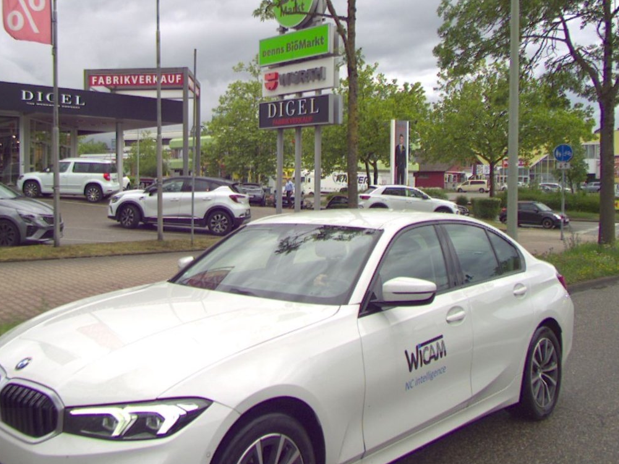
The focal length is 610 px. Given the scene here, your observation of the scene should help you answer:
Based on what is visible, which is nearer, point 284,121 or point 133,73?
point 284,121

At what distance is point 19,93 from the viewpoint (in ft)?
74.3

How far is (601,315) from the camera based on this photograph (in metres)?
9.13

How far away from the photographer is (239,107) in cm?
4685

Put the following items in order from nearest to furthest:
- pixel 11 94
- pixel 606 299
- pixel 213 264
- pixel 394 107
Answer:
pixel 213 264, pixel 606 299, pixel 11 94, pixel 394 107

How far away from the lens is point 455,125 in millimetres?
48702

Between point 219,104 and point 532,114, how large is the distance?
2395 cm

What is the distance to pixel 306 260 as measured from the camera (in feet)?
16.8

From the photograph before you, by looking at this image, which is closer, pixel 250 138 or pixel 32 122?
pixel 32 122

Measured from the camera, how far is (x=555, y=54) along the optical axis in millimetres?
19359

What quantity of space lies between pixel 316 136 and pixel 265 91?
20047 millimetres

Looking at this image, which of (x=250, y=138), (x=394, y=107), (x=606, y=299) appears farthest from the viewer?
(x=250, y=138)

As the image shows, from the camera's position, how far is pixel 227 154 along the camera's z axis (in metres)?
47.6

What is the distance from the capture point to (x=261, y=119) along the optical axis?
66.0 feet

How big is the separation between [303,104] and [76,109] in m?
11.3

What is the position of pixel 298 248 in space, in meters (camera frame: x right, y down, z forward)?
(-0.10, 0.12, 4.92)

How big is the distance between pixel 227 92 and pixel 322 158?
1222 centimetres

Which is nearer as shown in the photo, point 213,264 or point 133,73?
point 213,264

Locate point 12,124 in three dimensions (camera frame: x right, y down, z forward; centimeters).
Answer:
(-1509, -524, 2909)

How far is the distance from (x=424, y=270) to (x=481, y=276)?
1.82 ft

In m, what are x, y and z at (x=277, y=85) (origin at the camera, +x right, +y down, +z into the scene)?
(-1.07, -4.56, 19.76)

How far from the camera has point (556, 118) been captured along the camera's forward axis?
47.9 metres

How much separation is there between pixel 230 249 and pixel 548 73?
16659mm
